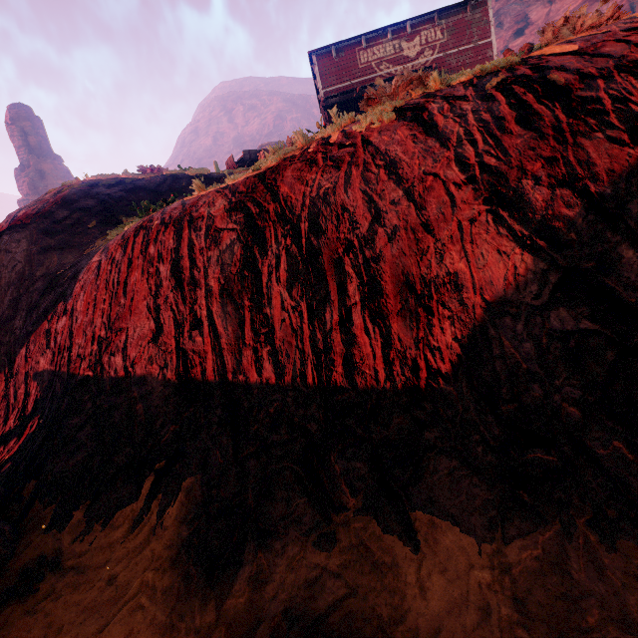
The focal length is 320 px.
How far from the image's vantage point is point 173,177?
14336 mm

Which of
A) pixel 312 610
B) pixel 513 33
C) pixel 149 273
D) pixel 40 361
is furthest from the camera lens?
pixel 513 33

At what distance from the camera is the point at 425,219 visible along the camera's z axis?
4000 mm

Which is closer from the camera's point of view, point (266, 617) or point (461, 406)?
point (266, 617)

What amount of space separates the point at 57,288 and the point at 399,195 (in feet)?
29.0

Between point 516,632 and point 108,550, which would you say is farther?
point 108,550

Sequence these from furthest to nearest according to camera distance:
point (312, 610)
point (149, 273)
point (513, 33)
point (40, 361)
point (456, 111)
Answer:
1. point (513, 33)
2. point (40, 361)
3. point (149, 273)
4. point (456, 111)
5. point (312, 610)

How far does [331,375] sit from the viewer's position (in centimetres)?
407

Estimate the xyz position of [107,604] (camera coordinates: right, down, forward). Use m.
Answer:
(-2.05, 2.76, 3.09)

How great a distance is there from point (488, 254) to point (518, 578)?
300cm

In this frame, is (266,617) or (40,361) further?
(40,361)

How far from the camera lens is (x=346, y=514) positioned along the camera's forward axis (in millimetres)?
3141

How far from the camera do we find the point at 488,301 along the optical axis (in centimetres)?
355

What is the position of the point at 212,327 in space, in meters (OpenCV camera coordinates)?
(-1.59, 0.13, 4.79)

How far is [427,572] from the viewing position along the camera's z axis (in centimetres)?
256

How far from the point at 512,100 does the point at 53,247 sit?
12158 millimetres

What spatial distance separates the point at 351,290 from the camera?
421cm

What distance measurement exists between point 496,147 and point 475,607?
4758 millimetres

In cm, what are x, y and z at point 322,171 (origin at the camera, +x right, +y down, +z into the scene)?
(5, -227, 493)

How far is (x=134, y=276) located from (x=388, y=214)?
463 cm

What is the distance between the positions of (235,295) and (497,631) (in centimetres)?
437

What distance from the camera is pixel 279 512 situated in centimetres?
331

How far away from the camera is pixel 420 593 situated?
8.10 feet
